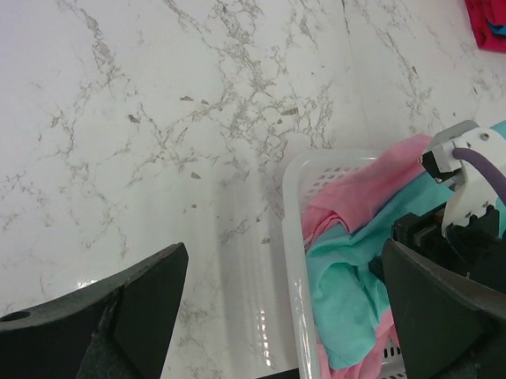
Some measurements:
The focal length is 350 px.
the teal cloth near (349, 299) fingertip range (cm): 20.9
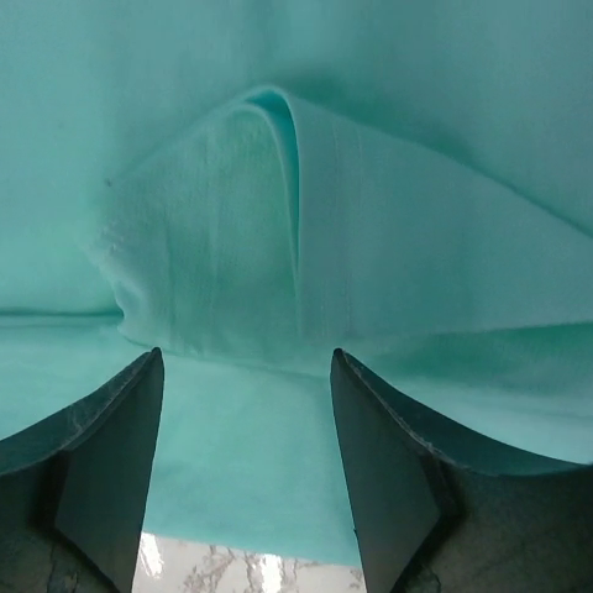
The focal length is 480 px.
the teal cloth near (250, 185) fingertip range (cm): 5.9
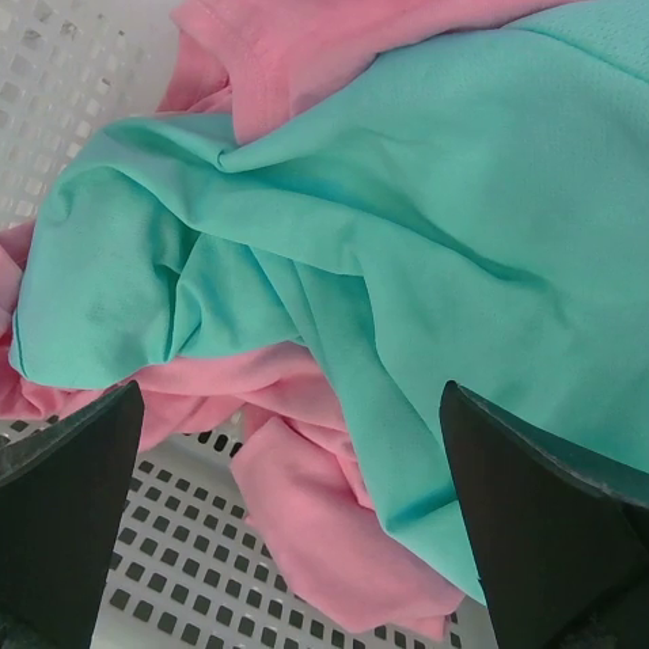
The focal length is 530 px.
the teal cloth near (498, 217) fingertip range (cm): 10.6
